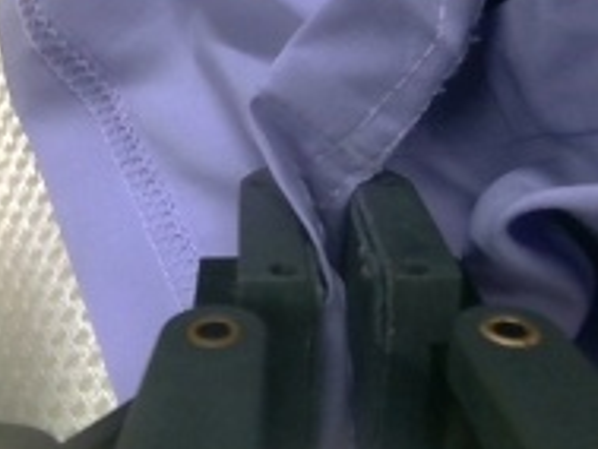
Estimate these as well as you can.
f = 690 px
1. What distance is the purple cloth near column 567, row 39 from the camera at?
87 mm.
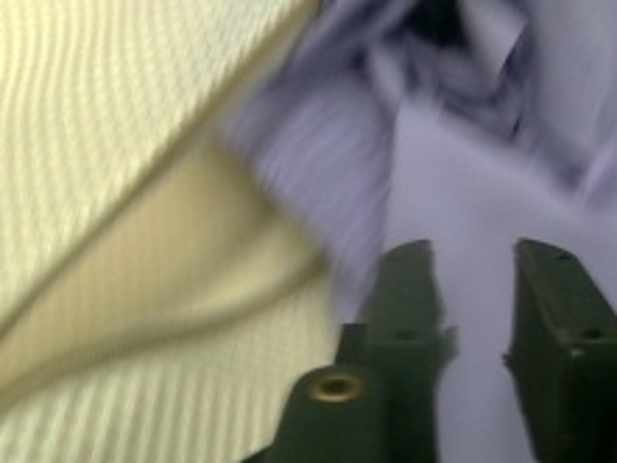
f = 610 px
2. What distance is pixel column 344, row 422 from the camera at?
60 mm.
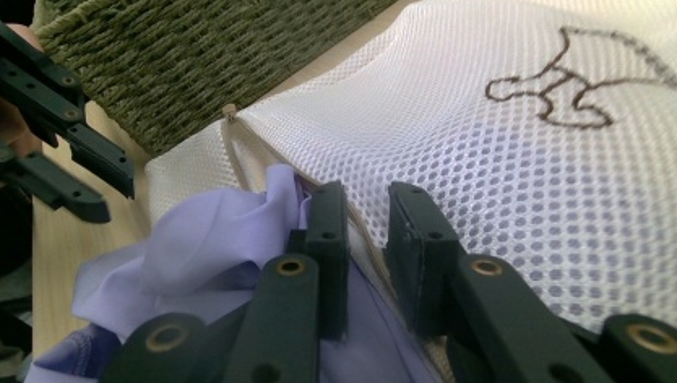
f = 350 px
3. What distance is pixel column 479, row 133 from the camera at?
154 mm.
